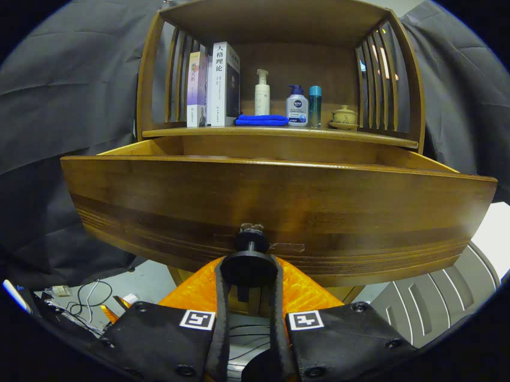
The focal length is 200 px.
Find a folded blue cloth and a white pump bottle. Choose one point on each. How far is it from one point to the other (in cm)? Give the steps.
Folded blue cloth: at (261, 120), depth ≈ 47.4 cm
White pump bottle: at (262, 95), depth ≈ 50.2 cm
Offset in the image plane ≈ 10.2 cm
Depth offset = 50.2 − 47.4 = 2.8 cm
Straight-line distance = √(offset in the image plane² + depth offset²) = √(10.2² + 2.8²) = 10.6 cm
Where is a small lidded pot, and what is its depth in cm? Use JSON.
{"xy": [344, 117], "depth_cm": 49.0}
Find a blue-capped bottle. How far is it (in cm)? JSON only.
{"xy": [296, 108], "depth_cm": 49.7}
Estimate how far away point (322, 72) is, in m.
0.536
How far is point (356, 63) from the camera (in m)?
0.491
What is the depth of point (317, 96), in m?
0.486
